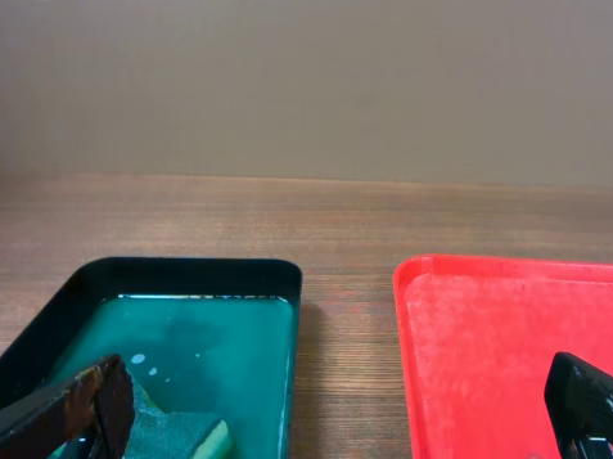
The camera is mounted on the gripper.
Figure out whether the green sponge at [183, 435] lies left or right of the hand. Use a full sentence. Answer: The lateral correction needed for the green sponge at [183, 435] is to the left.
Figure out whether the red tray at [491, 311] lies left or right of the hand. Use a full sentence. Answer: The lateral correction needed for the red tray at [491, 311] is to the right.
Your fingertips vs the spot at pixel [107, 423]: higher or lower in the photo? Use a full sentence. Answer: The fingertips are higher in the photo.
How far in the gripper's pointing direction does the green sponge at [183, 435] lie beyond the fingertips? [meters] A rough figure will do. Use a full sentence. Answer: The remaining forward travel before the fingers are even with the green sponge at [183, 435] is 0.08 meters.
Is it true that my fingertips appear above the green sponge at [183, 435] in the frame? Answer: Yes.
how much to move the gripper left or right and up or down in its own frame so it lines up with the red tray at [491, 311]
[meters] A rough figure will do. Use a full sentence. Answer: The sideways and vertical offset from the gripper's axis to the red tray at [491, 311] is 0.14 meters to the right and 0.16 meters down.
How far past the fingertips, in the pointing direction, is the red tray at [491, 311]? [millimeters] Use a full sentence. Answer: Depth-wise, along the approach, the red tray at [491, 311] lies in front of the fingers by 232 millimeters.
